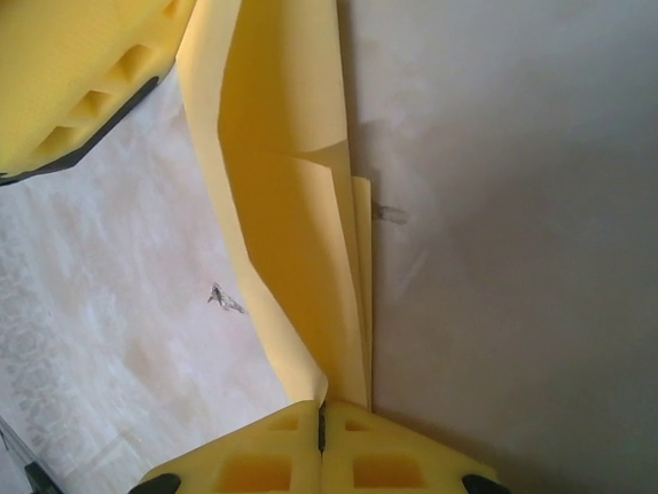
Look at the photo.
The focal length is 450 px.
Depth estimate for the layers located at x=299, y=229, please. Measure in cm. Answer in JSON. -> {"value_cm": 8.1}
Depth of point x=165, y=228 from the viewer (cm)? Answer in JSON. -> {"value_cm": 12.5}
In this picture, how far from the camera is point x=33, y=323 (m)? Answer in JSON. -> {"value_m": 0.279}
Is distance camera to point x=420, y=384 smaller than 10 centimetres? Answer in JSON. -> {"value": true}
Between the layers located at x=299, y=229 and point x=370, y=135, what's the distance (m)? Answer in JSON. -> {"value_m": 0.021}
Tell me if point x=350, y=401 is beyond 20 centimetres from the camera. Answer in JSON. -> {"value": false}
